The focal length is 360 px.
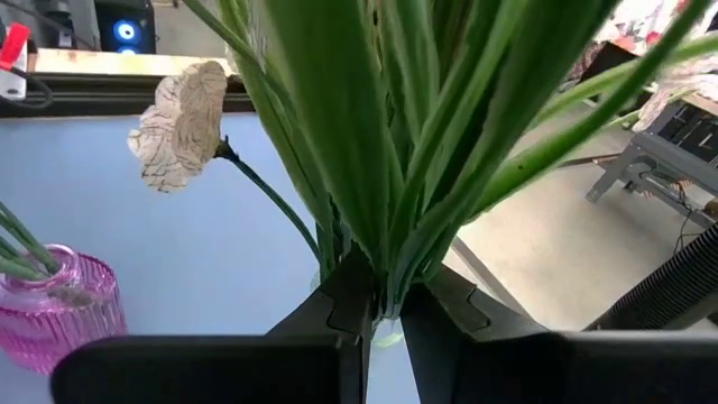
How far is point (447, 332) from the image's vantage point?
6.7cm

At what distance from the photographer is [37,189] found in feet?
1.081

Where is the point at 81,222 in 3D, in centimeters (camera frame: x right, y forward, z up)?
(-24.1, 31.5, -2.2)

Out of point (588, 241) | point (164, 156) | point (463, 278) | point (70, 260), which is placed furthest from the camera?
point (588, 241)

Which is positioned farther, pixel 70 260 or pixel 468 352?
pixel 70 260

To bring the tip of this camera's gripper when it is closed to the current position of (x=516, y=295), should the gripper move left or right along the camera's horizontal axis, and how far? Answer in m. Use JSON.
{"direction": "right", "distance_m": 0.693}

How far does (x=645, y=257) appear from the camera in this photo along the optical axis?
2.095 meters

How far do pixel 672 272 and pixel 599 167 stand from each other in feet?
8.027

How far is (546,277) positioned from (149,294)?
6.043ft

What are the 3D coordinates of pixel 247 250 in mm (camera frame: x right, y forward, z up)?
(-103, 341, -49)

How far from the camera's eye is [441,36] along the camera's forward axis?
74 millimetres

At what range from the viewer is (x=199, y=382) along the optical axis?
34 millimetres

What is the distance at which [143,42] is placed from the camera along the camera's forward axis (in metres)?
1.848

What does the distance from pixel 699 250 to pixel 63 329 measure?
3.836ft

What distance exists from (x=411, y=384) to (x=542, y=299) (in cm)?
158.5

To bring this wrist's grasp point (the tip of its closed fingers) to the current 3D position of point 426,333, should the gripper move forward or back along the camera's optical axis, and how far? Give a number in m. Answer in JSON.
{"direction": "back", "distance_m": 0.031}

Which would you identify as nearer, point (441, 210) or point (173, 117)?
point (441, 210)

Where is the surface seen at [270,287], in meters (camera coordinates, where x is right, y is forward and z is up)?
(-0.075, 0.316, -0.078)

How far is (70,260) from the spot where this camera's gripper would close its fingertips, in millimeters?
197

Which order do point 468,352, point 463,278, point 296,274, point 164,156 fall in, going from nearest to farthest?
1. point 468,352
2. point 463,278
3. point 164,156
4. point 296,274

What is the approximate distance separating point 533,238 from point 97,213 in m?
2.032

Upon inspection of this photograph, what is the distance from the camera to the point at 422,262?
8.6 centimetres

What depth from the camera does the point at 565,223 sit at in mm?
2157

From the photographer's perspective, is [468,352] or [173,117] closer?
[468,352]

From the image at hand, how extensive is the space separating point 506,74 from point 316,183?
5.1cm

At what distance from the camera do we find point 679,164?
2.030 m

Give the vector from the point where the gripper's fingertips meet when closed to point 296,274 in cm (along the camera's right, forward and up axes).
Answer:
(-6.6, 22.6, -5.2)
